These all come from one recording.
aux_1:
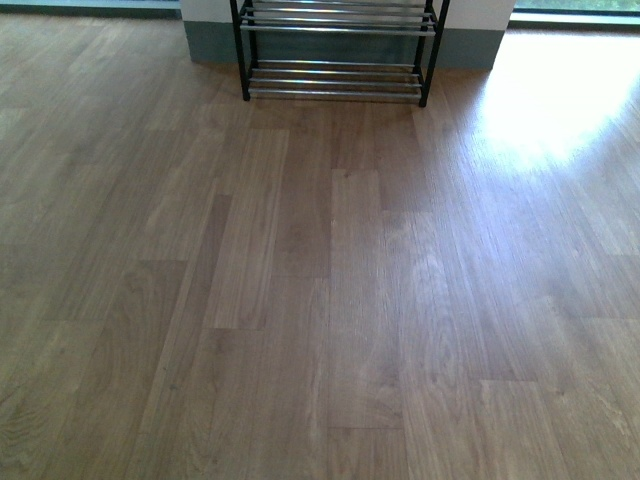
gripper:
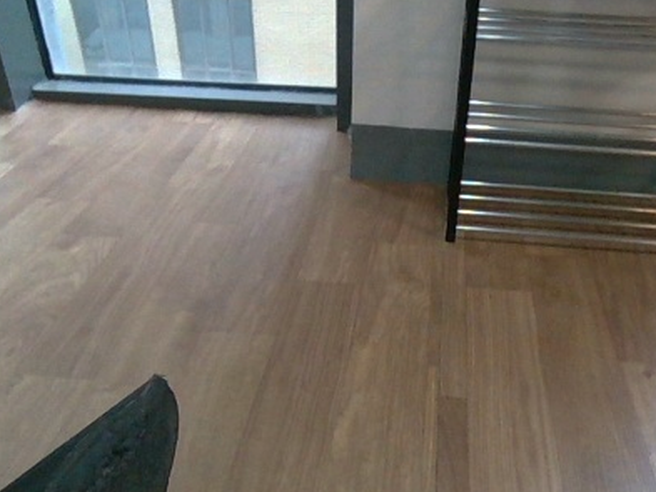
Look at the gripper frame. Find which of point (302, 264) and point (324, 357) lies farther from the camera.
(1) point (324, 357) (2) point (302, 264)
(2)
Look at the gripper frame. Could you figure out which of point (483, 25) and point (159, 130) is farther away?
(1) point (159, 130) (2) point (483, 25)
(1)
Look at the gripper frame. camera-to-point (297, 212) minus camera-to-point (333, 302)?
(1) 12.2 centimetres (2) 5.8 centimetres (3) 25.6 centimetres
(3)
